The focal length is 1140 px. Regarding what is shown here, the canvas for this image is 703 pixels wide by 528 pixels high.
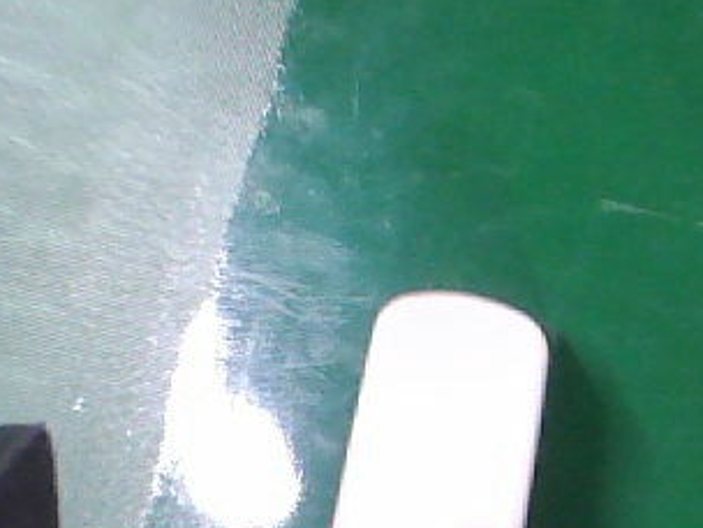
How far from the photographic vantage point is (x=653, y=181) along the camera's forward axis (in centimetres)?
29.9

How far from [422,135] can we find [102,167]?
0.09 m

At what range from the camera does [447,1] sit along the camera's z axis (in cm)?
31.8

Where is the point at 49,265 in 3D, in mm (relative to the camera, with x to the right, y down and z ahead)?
(-83, 0, 322)

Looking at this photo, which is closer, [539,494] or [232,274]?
[539,494]

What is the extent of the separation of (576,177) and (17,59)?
0.16 meters

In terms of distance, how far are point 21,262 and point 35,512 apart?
0.22m

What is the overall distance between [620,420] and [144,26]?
172mm

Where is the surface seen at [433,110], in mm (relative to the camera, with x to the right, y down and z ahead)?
(23, -43, 313)

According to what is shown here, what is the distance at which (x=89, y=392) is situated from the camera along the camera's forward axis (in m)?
0.31

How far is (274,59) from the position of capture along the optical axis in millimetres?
324

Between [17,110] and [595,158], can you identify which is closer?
[595,158]

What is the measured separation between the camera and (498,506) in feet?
0.78

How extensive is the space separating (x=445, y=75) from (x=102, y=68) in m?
0.10

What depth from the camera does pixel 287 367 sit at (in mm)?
305

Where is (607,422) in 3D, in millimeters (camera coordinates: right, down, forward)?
(65, 40, 289)

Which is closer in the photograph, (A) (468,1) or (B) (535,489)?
(B) (535,489)

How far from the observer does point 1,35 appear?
1.107 feet

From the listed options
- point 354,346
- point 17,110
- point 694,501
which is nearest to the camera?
point 694,501

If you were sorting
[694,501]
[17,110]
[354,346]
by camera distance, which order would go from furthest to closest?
[17,110] > [354,346] > [694,501]

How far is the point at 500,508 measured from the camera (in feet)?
0.78

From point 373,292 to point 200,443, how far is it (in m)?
0.06

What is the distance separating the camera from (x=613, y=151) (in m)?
0.30
